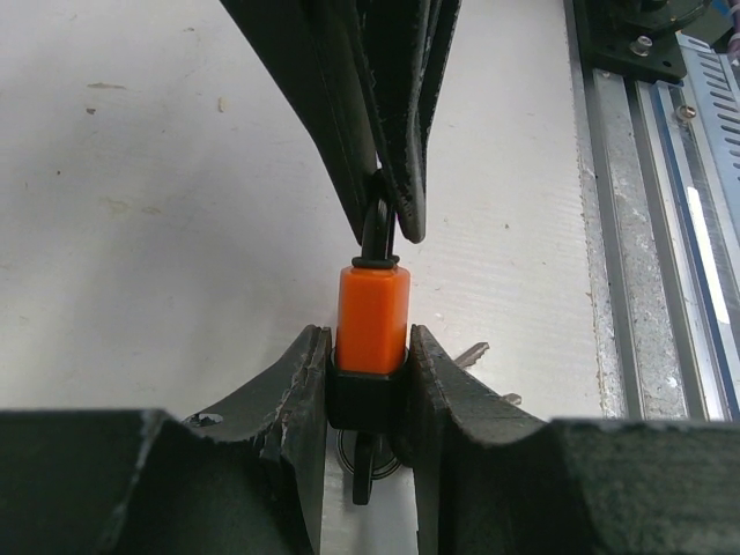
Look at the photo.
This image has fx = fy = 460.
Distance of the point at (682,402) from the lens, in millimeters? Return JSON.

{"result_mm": 185}

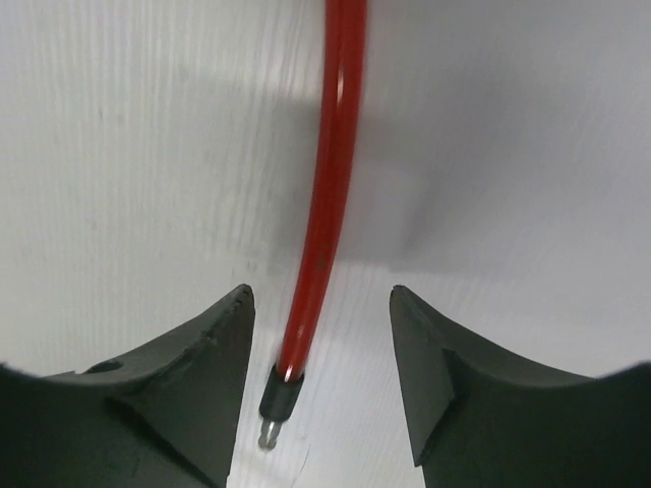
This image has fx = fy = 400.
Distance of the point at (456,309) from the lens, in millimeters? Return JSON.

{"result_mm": 169}

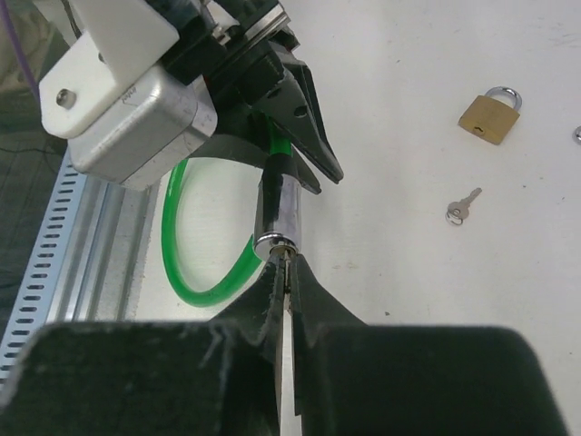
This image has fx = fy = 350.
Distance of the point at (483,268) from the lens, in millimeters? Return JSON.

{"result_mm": 318}

